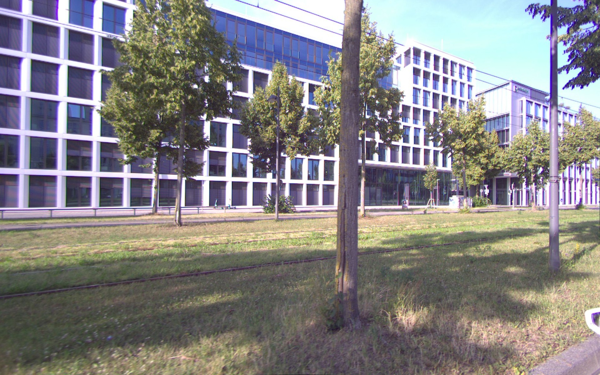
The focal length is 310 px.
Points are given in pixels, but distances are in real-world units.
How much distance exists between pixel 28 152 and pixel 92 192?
6115 millimetres

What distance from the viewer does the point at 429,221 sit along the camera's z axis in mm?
15298

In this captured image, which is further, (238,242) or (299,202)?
(299,202)

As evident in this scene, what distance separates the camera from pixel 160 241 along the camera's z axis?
28.5 feet

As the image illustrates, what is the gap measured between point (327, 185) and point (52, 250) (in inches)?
1539

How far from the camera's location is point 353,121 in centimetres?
308

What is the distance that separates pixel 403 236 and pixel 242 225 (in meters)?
6.21

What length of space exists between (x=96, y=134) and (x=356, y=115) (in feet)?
115

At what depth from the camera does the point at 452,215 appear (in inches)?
738

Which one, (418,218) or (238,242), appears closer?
(238,242)

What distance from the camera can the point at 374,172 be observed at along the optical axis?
5254 centimetres

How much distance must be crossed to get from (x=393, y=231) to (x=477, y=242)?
2.74m

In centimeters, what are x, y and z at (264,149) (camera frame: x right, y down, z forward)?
(-308, -316, 2536)

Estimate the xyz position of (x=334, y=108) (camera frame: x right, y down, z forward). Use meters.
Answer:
(0.32, -0.78, 3.09)

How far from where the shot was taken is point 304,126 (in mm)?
24053

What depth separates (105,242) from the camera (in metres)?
8.31

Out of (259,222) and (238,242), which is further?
(259,222)

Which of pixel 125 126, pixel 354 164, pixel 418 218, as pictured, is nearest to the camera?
pixel 354 164

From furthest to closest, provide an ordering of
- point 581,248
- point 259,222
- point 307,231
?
point 259,222
point 307,231
point 581,248

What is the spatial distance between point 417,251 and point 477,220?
10619mm

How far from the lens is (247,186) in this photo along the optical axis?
127 ft

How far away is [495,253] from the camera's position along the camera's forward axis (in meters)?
6.93

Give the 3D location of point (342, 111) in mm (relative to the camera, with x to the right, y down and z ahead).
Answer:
(406, -759, 3083)
